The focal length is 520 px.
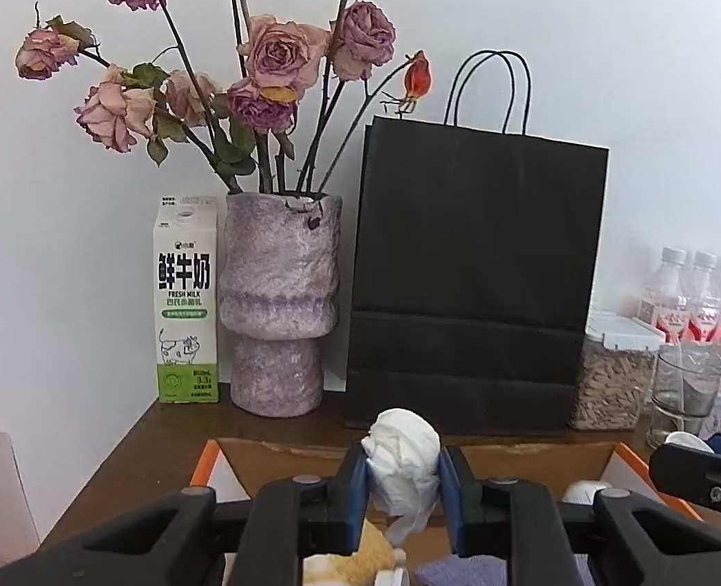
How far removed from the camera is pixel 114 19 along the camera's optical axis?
566 mm

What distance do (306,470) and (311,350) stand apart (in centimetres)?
21.0

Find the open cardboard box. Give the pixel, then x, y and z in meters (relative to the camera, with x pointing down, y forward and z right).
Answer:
(280, 456), at (0.118, 0.362, -0.060)

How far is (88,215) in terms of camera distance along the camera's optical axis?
0.626 m

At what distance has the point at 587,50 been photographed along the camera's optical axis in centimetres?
56.3

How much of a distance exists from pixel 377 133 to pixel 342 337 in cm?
24.2

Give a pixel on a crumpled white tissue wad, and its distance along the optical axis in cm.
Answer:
(404,456), 12.6 cm

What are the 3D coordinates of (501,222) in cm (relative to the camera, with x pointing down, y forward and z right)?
(-7.4, 51.4, 14.4)

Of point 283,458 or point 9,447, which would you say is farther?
point 9,447

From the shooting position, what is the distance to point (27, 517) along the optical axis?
2.410 feet

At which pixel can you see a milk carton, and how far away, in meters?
[184,310], 0.548 meters

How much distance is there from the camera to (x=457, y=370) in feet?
1.770

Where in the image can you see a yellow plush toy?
(352, 562)

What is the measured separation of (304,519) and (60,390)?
0.747m

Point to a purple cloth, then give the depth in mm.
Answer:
(465, 576), 270 mm

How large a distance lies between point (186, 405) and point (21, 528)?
56.6 centimetres

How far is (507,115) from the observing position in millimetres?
576

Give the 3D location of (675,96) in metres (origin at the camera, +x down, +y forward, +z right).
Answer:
(-0.277, 0.569, 0.418)

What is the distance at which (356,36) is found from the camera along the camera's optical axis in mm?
403

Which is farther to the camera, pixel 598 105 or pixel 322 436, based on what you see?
pixel 598 105

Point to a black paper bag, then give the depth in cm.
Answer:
(473, 282), 52.5 cm

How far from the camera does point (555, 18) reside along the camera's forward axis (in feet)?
1.824

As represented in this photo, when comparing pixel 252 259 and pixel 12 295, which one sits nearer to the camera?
pixel 252 259
